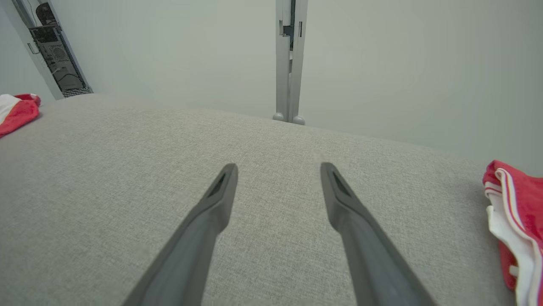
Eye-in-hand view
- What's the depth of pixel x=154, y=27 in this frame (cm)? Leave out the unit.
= 68.9
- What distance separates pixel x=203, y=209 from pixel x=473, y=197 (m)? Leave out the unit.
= 0.302
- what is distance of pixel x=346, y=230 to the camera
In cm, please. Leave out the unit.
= 7.6
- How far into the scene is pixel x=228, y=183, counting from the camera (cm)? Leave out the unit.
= 9.4
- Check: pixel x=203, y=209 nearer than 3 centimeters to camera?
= No
